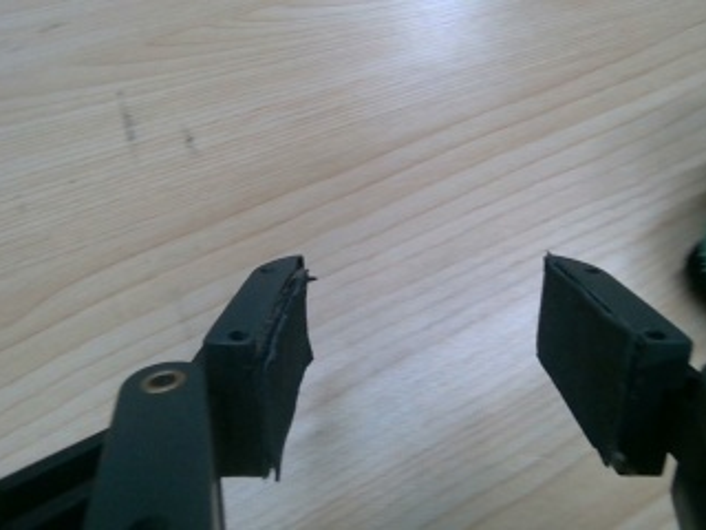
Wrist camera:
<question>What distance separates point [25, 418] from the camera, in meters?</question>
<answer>0.144</answer>
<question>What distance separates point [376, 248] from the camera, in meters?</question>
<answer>0.167</answer>
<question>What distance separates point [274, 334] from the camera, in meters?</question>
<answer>0.079</answer>
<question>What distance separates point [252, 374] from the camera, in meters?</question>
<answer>0.071</answer>
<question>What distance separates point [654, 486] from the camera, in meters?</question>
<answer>0.130</answer>
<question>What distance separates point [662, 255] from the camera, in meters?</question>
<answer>0.163</answer>
